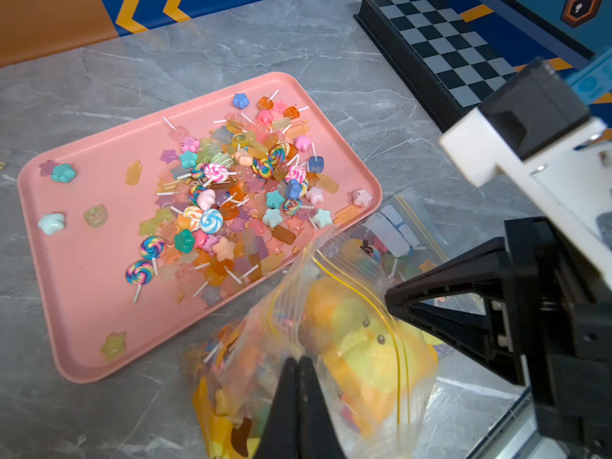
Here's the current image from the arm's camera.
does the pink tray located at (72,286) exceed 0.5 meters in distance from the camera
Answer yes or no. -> No
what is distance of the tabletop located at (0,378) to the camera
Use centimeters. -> Approximately 22.7 centimeters
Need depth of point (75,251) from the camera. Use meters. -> Approximately 0.275 meters
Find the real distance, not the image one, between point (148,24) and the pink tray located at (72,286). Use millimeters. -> Approximately 458 millimeters
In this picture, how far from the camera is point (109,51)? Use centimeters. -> Approximately 40.8 centimeters
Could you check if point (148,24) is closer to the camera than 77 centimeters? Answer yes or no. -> Yes
